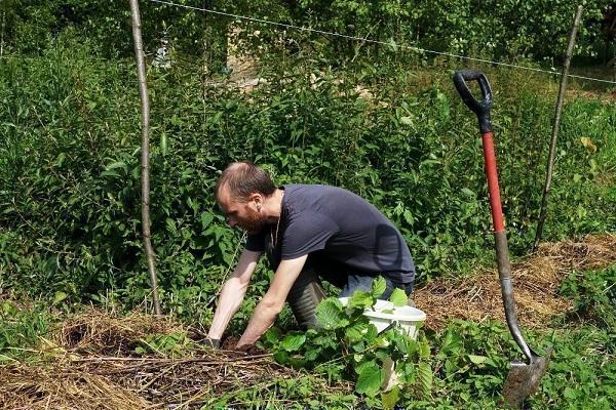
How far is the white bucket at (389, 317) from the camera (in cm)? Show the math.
Edge pixels: (364, 309), (425, 319)
Actual size ~ 26.7 cm
Size in pixels = sqrt((425 - 364)**2 + (319 - 309)**2) = 62 px
Focal length ~ 880 px
Depth = focal length * actual size / size in pixels = 880 * 26.7 / 62 = 379.0 cm
